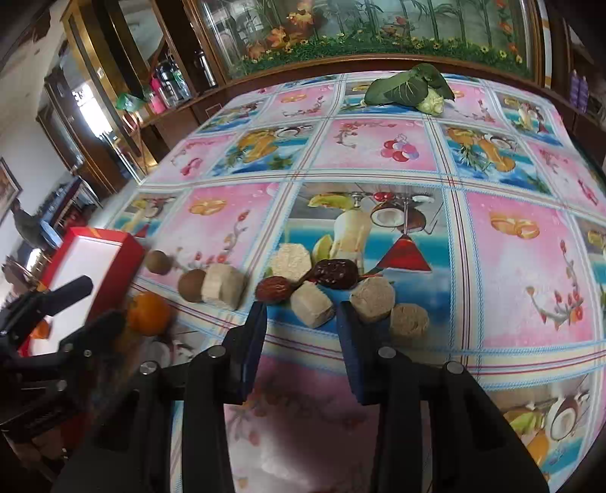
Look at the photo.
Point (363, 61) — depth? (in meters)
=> 0.782 m
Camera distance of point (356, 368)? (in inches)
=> 2.8 in
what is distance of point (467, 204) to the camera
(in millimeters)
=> 147 mm
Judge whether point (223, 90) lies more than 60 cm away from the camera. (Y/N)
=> Y
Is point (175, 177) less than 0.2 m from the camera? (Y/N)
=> N
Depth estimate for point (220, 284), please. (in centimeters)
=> 13.5 cm
